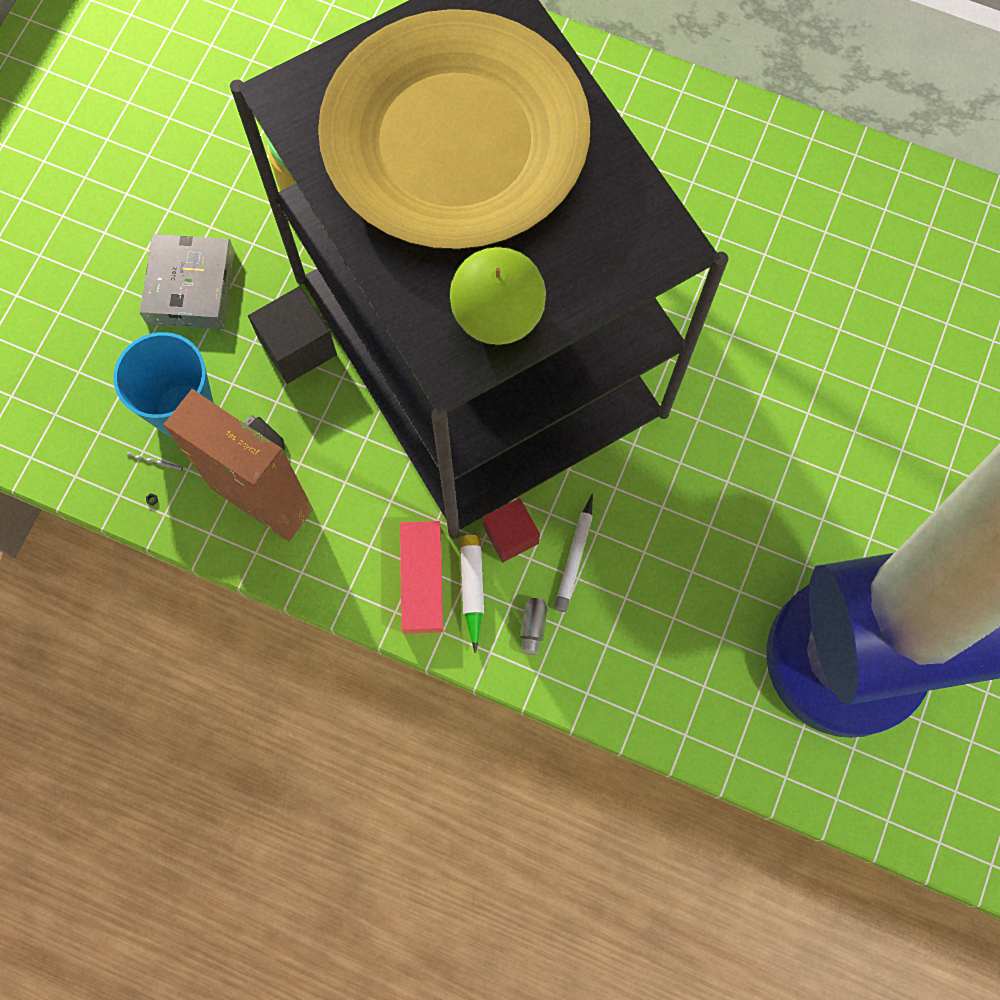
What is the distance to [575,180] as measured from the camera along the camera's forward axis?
0.882 m

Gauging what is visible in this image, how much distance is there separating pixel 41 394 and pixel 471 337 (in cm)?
52.8

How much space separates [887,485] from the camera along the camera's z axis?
46.31 inches

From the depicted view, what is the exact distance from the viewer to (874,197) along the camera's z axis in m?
1.259

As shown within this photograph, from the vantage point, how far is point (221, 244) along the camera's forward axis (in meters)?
1.213

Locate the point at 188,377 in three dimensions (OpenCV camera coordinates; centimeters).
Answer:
(-29.1, -11.4, 118.2)

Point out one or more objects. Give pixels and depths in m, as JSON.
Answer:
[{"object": "plug", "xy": [533, 625], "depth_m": 1.117}, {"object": "plate", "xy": [454, 128], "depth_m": 0.912}]

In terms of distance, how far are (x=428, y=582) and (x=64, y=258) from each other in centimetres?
49.0

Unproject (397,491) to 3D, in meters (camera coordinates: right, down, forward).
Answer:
(-0.095, -0.008, 1.173)

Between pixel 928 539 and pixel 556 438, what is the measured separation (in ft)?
1.496

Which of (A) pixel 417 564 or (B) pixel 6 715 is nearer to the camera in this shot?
(A) pixel 417 564

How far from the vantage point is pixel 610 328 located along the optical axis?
3.423 feet

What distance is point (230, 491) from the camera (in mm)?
1102

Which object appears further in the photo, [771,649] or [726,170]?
[726,170]

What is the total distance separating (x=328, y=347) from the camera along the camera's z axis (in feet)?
3.884

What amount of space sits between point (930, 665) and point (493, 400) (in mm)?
390

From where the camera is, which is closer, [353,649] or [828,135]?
[828,135]

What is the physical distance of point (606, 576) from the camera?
45.33 inches
